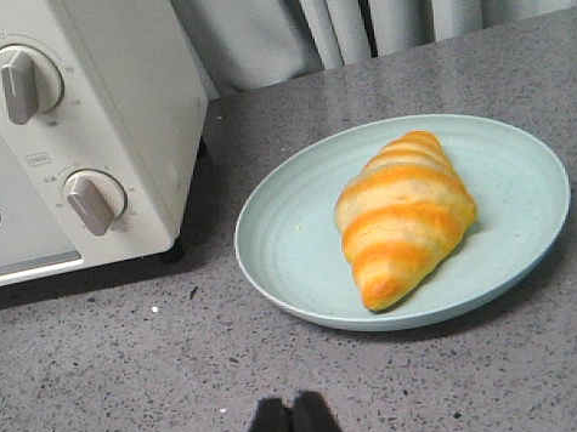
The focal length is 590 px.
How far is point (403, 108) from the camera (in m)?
0.507
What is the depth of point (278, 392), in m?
0.316
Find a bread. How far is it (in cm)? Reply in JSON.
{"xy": [405, 219], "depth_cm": 33.1}
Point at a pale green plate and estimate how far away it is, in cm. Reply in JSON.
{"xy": [289, 243], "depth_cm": 40.3}
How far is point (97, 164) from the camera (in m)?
0.354
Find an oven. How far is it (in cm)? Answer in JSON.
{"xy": [120, 73], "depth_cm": 36.0}
